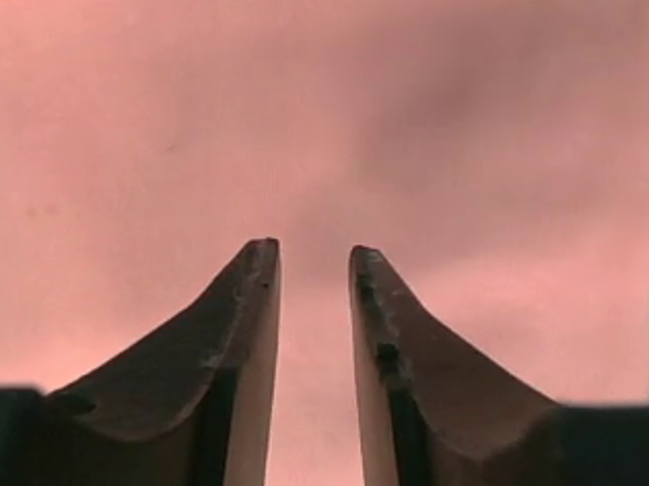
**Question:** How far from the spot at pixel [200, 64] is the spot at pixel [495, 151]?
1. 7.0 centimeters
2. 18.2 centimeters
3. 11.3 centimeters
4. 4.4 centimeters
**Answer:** 1. 7.0 centimeters

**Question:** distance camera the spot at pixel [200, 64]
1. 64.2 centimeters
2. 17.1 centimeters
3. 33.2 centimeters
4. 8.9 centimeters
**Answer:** 2. 17.1 centimeters

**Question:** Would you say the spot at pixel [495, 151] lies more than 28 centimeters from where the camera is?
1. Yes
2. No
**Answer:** 2. No

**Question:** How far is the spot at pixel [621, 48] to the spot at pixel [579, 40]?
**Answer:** 1.0 centimeters

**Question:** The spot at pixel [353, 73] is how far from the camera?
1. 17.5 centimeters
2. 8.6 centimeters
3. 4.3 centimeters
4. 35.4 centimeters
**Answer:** 1. 17.5 centimeters

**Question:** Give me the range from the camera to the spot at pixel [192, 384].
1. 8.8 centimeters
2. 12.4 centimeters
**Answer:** 1. 8.8 centimeters

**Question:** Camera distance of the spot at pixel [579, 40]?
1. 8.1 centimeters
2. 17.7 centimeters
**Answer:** 2. 17.7 centimeters

